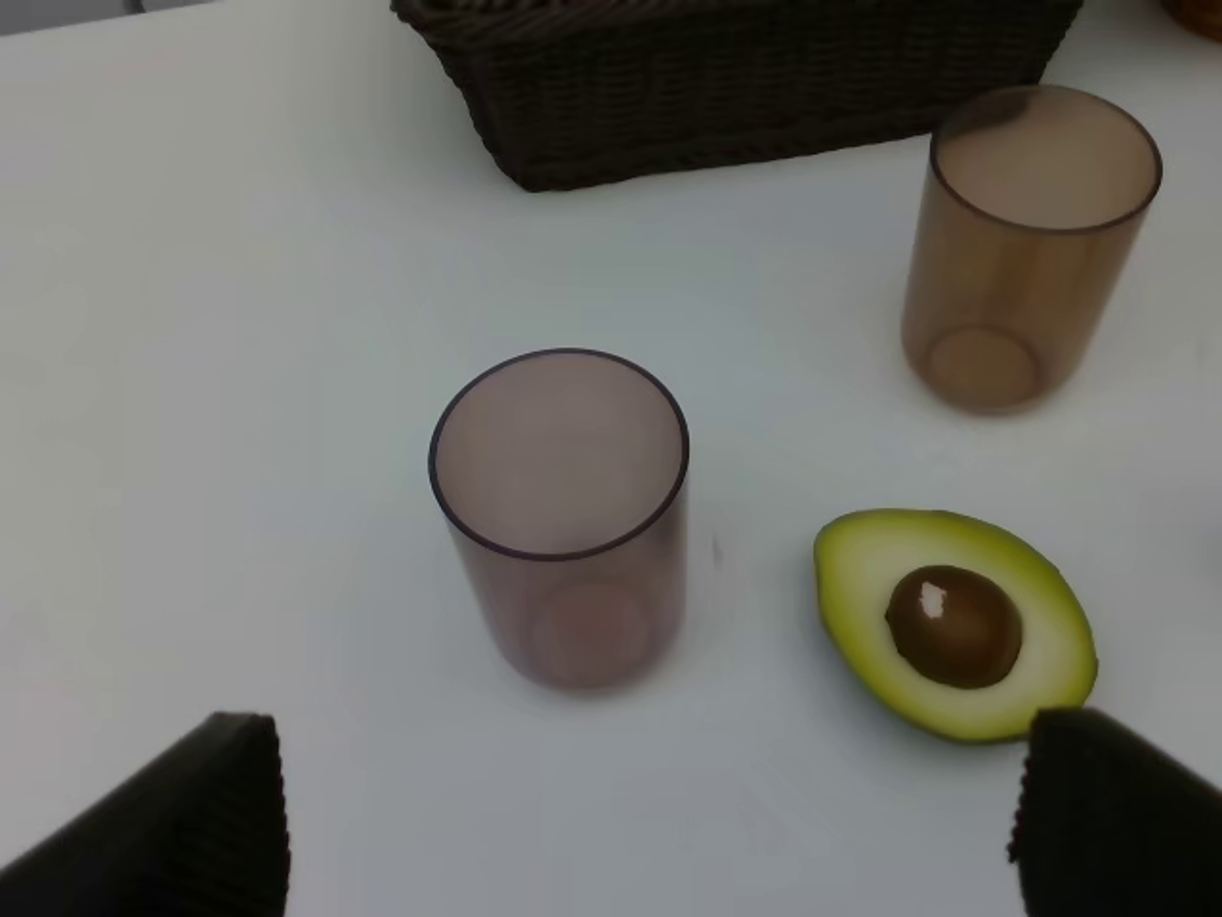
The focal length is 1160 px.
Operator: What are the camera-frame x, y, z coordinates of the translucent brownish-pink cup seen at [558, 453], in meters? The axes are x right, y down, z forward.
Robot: (-0.017, 0.000, 0.373)
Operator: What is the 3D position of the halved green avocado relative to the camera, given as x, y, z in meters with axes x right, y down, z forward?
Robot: (0.101, 0.049, 0.340)
